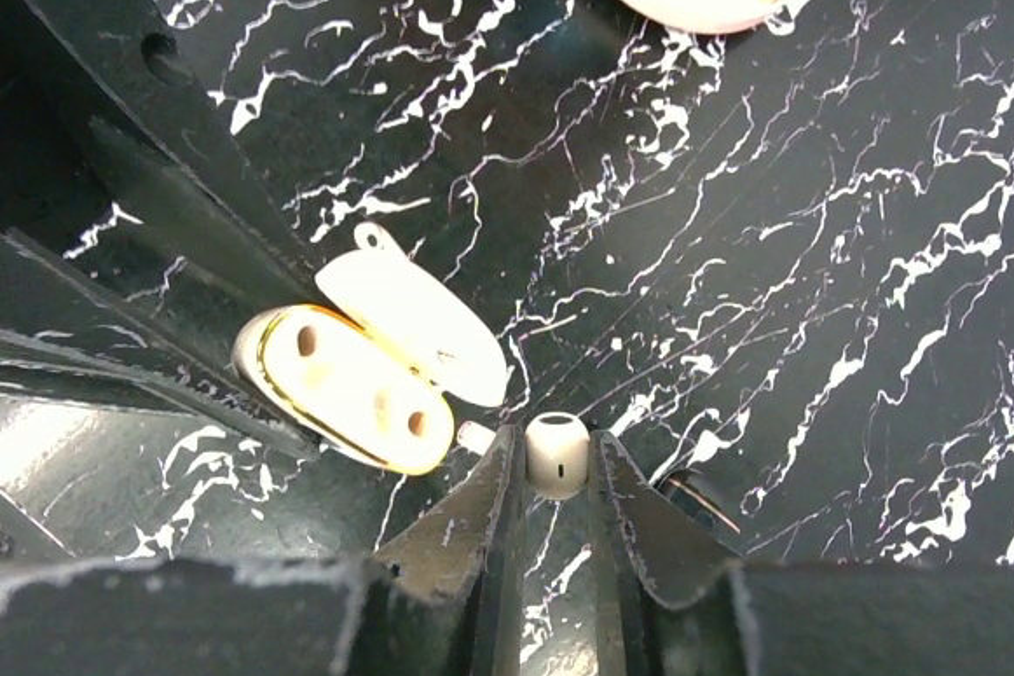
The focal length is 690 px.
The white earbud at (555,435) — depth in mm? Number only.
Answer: 144
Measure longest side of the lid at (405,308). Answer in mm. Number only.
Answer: 52
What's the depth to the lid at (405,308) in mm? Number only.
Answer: 148
